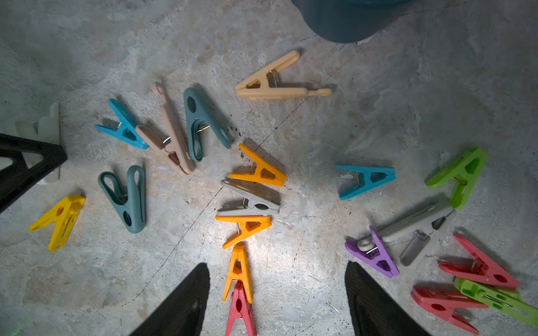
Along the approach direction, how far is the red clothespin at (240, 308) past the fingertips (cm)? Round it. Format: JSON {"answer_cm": 4}
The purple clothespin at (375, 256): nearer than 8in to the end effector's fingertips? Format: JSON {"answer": true}
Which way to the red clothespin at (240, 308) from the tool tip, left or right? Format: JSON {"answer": "left"}
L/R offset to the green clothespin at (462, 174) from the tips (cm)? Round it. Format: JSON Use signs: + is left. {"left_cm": -15}
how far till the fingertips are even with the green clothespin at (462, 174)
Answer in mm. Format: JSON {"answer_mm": 71}
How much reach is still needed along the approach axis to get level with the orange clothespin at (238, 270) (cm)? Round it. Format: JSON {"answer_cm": 5}
